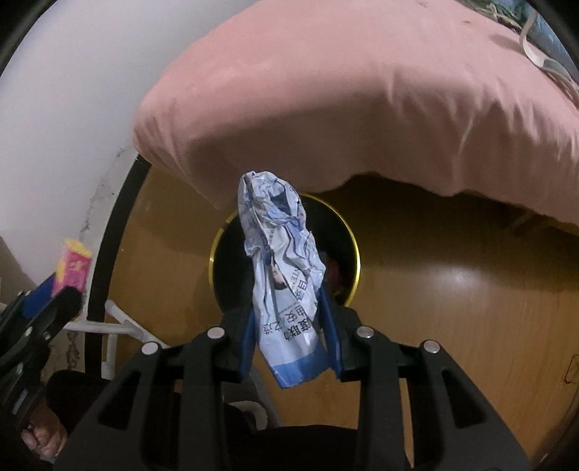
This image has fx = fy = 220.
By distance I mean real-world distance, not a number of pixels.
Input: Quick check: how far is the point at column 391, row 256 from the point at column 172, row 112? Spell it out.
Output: Fifty-eight centimetres
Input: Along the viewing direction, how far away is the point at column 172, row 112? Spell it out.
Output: Thirty centimetres
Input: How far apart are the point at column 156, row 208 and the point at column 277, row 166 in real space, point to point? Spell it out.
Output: Seventy-three centimetres
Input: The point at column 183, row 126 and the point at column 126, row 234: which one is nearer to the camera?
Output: The point at column 183, row 126
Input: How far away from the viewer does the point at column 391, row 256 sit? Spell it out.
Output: Fifty-three centimetres
